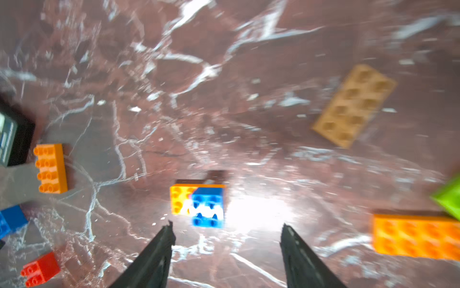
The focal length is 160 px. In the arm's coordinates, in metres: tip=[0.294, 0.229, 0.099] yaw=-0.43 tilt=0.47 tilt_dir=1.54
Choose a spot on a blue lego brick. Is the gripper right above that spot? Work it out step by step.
Blue lego brick: pixel (207, 210)
Spot straight below the gripper: (242, 187)
Gap right in the image ≈ -0.030 m
Gap up in the image ≈ -0.015 m
Image right, in the arm's axes = (cos(yaw), sin(yaw)) = (cos(-0.43), sin(-0.43)) = (0.909, -0.417)
Image up, in the arm's axes = (-sin(yaw), cos(yaw)) = (0.417, 0.909)
Move = gap right × image right + gap up × image up = -0.030 × (0.909, -0.417) + (-0.015) × (0.417, 0.909) = (-0.034, -0.001) m
Target = tip + move = (0.294, 0.229) + (-0.034, -0.001) = (0.260, 0.228) m
Length of the move = √((-0.034)² + (-0.001)²) = 0.034 m
Lined up (within 0.02 m)? 0.034 ≥ 0.02, so no
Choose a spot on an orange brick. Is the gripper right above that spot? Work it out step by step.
Orange brick: pixel (179, 199)
Spot straight below the gripper: (242, 187)
Gap right in the image ≈ -0.071 m
Gap up in the image ≈ -0.016 m
Image right, in the arm's axes = (cos(yaw), sin(yaw)) = (cos(-0.43), sin(-0.43)) = (0.909, -0.417)
Image up, in the arm's axes = (-sin(yaw), cos(yaw)) = (0.417, 0.909)
Move = gap right × image right + gap up × image up = -0.071 × (0.909, -0.417) + (-0.016) × (0.417, 0.909) = (-0.071, 0.015) m
Target = tip + move = (0.294, 0.229) + (-0.071, 0.015) = (0.223, 0.244) m
Length of the move = √((-0.071)² + 0.015²) = 0.073 m
Lined up (within 0.02 m)? 0.073 ≥ 0.02, so no
